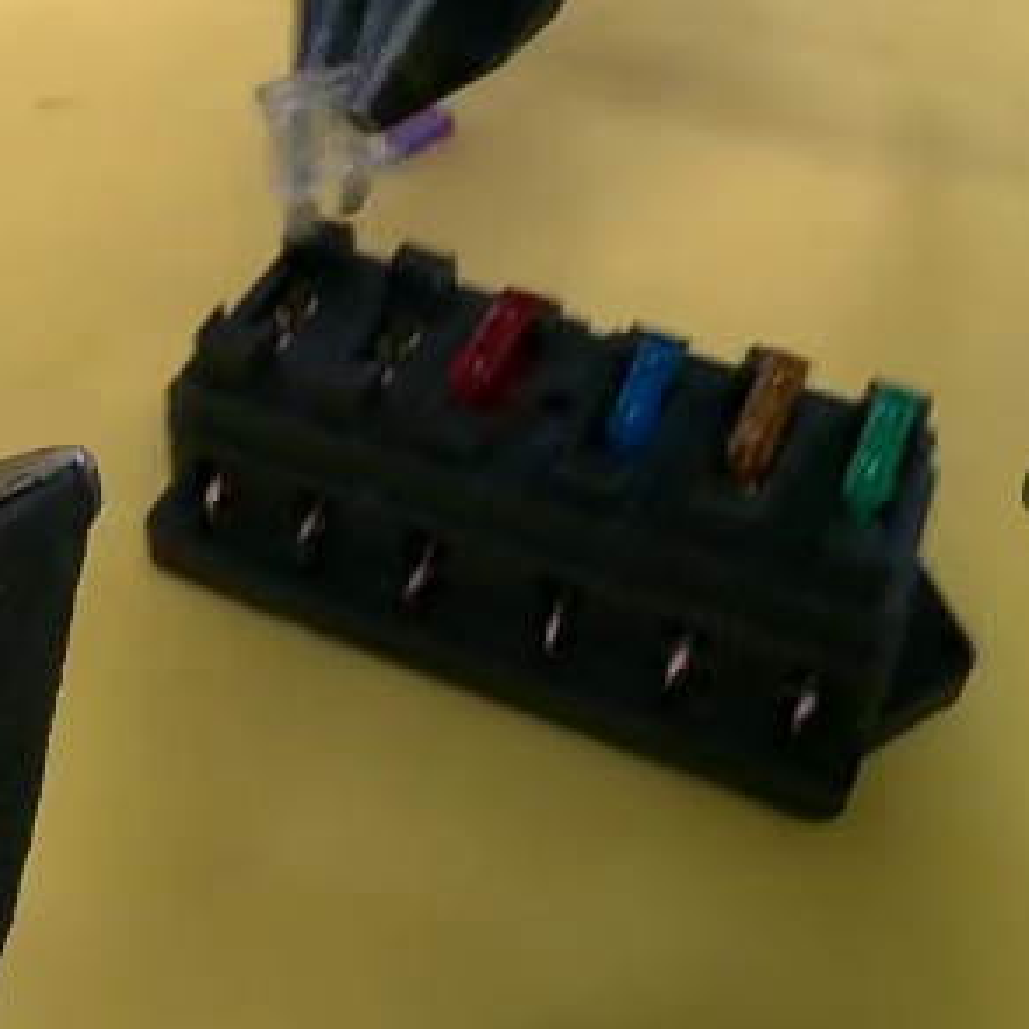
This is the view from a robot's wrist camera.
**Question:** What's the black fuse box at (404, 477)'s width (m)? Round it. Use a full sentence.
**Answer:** The estimated width of the black fuse box at (404, 477) is 0.05 m.

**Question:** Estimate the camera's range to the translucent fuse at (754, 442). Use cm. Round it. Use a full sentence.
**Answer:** Seen from the camera, the translucent fuse at (754, 442) lies at a depth of 16 cm.

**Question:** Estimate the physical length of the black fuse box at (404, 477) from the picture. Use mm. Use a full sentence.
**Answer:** The real-world length of the black fuse box at (404, 477) comes to approximately 106 mm.

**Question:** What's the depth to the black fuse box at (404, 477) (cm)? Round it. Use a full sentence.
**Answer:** Looking through the camera, the black fuse box at (404, 477) is about 17 cm away.

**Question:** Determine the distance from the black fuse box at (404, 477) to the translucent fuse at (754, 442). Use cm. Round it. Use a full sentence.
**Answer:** The Euclidean distance from the black fuse box at (404, 477) to the translucent fuse at (754, 442) measures 4 cm.

